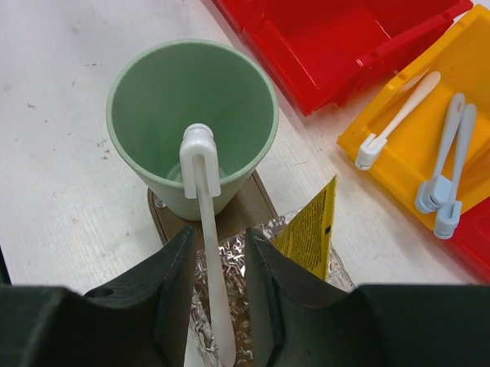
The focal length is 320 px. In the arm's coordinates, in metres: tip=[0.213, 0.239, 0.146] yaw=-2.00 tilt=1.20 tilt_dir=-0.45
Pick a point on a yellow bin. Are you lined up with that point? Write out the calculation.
Yellow bin: pixel (460, 55)
Where the gripper would land if it went straight down: (218, 239)
Offset right in the picture ≈ 0.253 m
Offset up in the picture ≈ 0.216 m
Picture right, in the arm's axes = (cos(yaw), sin(yaw)) = (cos(-2.00), sin(-2.00)) = (-0.416, -0.909)
Picture up, in the arm's axes = (-sin(yaw), cos(yaw)) = (0.909, -0.416)
Move = offset right × picture right + offset up × picture up = 0.253 × (-0.416, -0.909) + 0.216 × (0.909, -0.416) = (0.091, -0.320) m
Target = tip + move = (0.213, 0.239) + (0.091, -0.320) = (0.304, -0.081) m
Distance to move = √(0.091² + (-0.320)²) = 0.333 m
Lined up (within 0.02 m)? 0.333 ≥ 0.02, so no
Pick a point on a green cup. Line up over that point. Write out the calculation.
Green cup: pixel (184, 83)
Where the gripper would land if it went straight down: (218, 239)
Offset right in the picture ≈ -0.021 m
Offset up in the picture ≈ 0.099 m
Picture right, in the arm's axes = (cos(yaw), sin(yaw)) = (cos(-2.00), sin(-2.00)) = (-0.416, -0.909)
Picture up, in the arm's axes = (-sin(yaw), cos(yaw)) = (0.909, -0.416)
Move = offset right × picture right + offset up × picture up = -0.021 × (-0.416, -0.909) + 0.099 × (0.909, -0.416) = (0.099, -0.022) m
Target = tip + move = (0.213, 0.239) + (0.099, -0.022) = (0.312, 0.217) m
Distance to move = √(0.099² + (-0.022)²) = 0.101 m
Lined up to begin with (within 0.02 m)? 0.101 ≥ 0.02, so no
